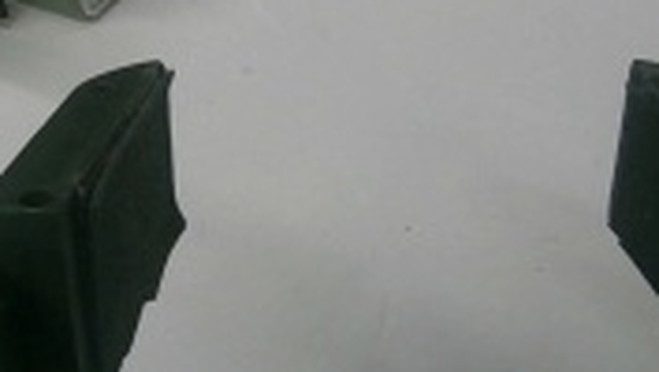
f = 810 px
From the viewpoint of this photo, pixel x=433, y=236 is 6.2 in away.
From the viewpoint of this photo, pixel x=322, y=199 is 6.6 in away.
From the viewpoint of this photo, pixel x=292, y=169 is 6.9 in away.
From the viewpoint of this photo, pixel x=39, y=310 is 2.9 in away.
